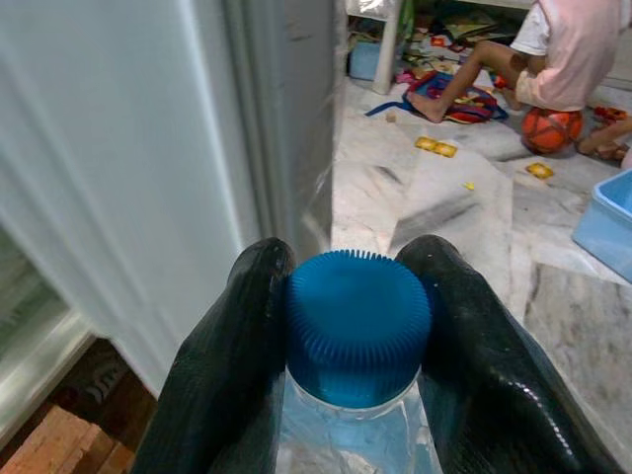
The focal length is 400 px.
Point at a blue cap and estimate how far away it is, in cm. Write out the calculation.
Location: (358, 311)
Endpoints: (358, 251), (358, 408)
Apparent span = 408 - 251 = 157 px
Actual span ≈ 3.1 cm
Distance from the camera = focal length · actual span / apparent span = 400 · 3.1 / 157 = 7.9 cm
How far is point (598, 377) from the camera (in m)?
0.837
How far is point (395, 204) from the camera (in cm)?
119.6
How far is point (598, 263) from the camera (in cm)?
104.7
